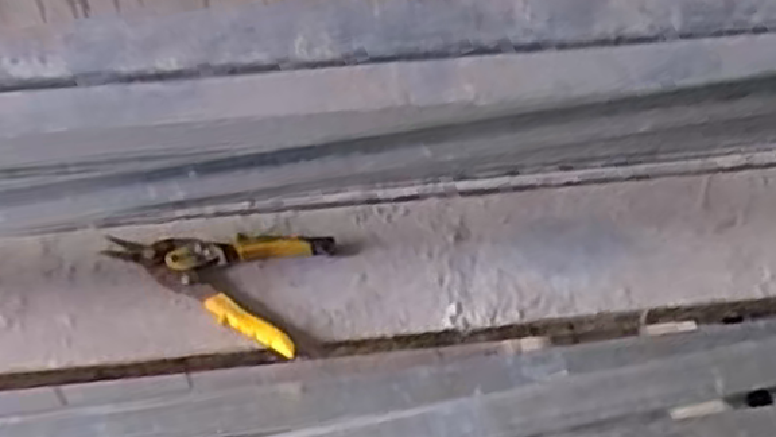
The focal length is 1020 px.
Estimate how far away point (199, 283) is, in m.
1.04
